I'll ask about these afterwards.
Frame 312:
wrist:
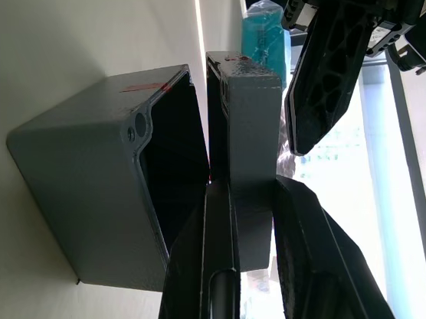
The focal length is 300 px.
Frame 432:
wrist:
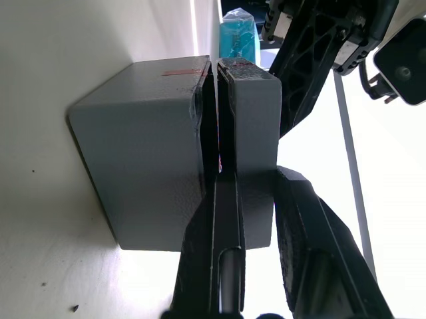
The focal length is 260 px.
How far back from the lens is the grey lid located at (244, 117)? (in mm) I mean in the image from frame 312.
84 mm

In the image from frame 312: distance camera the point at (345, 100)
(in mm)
145 mm

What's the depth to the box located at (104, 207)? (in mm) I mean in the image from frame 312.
91 mm

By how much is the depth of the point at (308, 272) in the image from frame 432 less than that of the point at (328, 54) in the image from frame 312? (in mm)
82 mm

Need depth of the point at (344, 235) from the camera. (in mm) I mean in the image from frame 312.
68 mm

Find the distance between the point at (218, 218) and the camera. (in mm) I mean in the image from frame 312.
74 mm

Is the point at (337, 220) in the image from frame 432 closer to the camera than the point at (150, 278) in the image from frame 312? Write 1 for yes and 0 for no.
1

